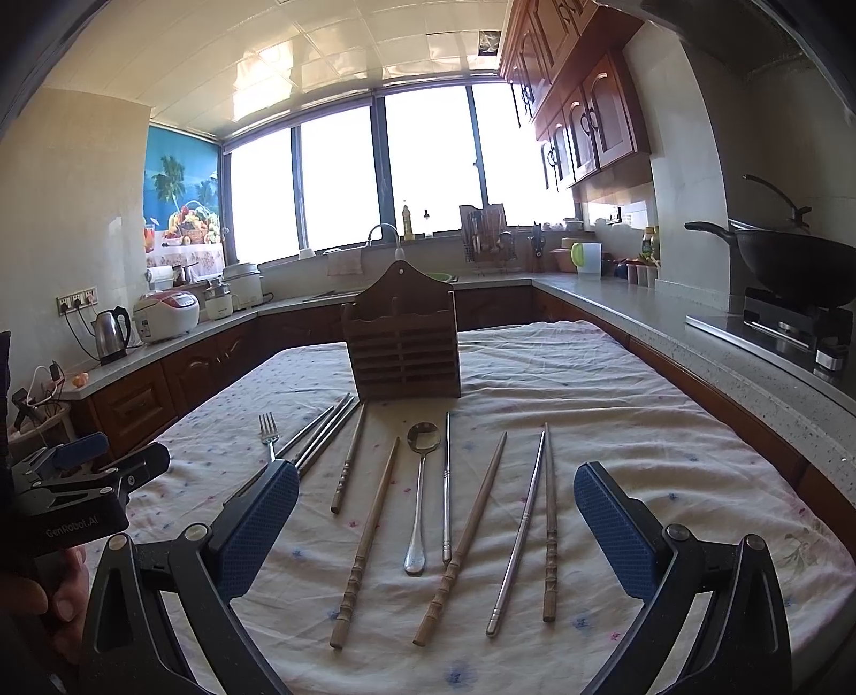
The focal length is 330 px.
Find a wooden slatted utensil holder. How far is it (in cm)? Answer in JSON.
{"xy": [399, 326], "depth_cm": 41.0}
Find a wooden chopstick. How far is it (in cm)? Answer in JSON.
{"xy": [346, 611], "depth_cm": 14.9}
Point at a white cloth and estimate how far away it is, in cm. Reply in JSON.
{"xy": [610, 411], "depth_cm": 33.3}
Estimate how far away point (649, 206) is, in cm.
108.6
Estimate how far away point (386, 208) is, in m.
2.023
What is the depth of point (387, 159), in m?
1.918
